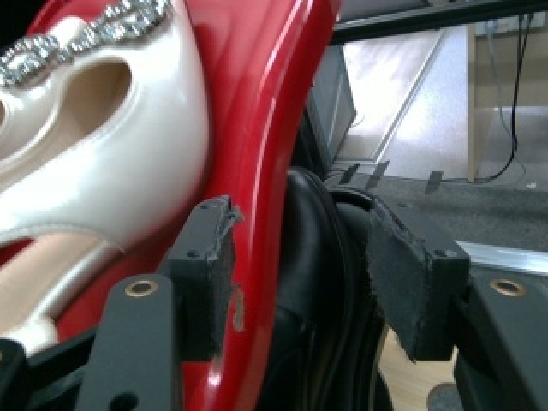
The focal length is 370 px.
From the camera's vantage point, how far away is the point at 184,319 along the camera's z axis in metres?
0.07

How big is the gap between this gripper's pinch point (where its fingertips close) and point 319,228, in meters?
0.19

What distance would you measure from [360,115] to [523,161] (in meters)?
0.91

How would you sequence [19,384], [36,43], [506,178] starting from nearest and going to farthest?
[19,384] → [36,43] → [506,178]

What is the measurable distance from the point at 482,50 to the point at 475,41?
0.119 feet

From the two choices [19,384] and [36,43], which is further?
[36,43]

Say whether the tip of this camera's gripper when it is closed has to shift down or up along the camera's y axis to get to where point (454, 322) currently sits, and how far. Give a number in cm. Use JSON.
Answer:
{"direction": "down", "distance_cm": 1.7}

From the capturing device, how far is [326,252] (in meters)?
0.29

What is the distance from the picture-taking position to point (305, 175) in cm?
32.2

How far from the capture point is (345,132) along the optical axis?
2.09 m

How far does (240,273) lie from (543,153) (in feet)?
5.85

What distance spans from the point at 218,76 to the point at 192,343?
0.14 metres

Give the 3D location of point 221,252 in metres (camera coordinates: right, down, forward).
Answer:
(-0.011, 0.010, 0.079)

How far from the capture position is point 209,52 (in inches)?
7.60

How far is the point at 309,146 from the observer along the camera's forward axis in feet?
5.79

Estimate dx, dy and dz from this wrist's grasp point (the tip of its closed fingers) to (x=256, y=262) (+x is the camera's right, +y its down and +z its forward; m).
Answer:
(-0.014, 0.014, 0.018)

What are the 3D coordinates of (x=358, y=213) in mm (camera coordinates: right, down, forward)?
(72, 7, 319)

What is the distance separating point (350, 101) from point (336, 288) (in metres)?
2.01

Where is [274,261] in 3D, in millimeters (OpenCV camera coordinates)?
(0, 20, 137)

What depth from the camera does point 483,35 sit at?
113.0 cm

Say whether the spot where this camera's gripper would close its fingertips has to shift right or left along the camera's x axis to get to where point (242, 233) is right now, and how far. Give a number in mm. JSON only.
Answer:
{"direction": "left", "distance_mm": 19}

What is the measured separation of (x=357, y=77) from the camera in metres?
2.51

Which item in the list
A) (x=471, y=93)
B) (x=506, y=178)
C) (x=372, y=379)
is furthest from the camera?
(x=506, y=178)

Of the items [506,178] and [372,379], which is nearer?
[372,379]

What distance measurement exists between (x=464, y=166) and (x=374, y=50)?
1.58 metres

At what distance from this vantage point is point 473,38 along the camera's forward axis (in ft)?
3.77

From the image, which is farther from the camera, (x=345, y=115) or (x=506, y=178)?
(x=345, y=115)
